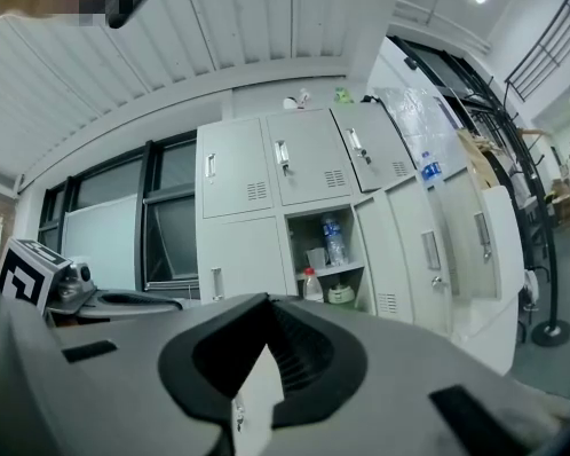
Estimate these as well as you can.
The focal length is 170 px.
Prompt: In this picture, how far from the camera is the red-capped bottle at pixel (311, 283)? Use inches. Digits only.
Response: 22.2

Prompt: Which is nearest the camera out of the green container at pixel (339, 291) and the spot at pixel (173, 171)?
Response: green container at pixel (339, 291)

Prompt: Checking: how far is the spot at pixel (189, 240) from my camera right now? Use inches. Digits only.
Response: 53.9

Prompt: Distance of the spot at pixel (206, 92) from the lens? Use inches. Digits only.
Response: 45.2

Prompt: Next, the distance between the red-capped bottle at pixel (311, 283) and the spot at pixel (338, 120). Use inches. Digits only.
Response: 25.6

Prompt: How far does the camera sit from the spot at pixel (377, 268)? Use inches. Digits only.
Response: 21.1

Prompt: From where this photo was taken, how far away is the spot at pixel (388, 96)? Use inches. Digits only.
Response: 26.8

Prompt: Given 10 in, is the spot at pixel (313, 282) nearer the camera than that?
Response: No

